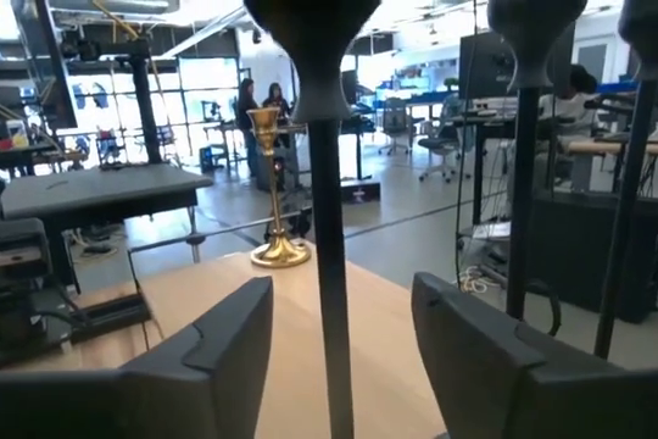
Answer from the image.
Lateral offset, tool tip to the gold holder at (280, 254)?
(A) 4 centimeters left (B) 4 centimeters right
A
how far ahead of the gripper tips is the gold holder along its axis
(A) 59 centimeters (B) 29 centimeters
B
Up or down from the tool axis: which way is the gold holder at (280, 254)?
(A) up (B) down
B
